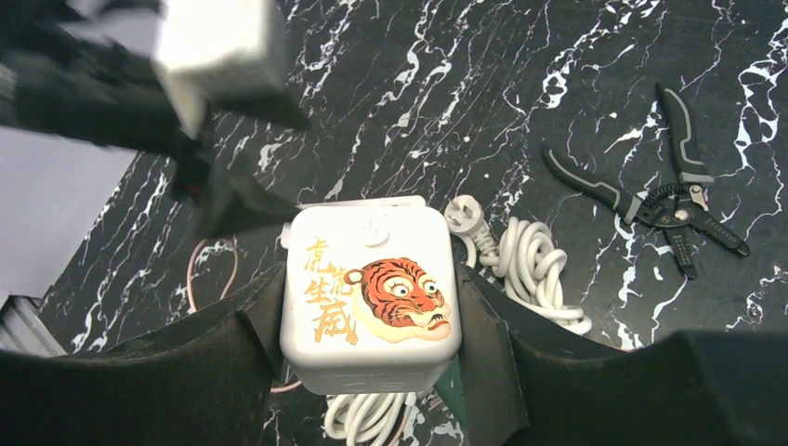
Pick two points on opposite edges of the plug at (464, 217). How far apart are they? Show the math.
Physical size ≈ 3.6 cm
Edges: (457, 197), (471, 234)
Size in pixels = √((471 - 457)² + (234 - 197)²) = 40 px
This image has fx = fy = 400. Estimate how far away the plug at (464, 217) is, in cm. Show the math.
Depth = focal length × physical size / size in pixels = 400 × 3.6 / 40 = 36.0 cm
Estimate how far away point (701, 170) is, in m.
0.316
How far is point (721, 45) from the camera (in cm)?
35.2
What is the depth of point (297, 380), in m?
0.398
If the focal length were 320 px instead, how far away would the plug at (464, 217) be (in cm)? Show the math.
Depth = focal length × physical size / size in pixels = 320 × 3.6 / 40 = 28.8 cm
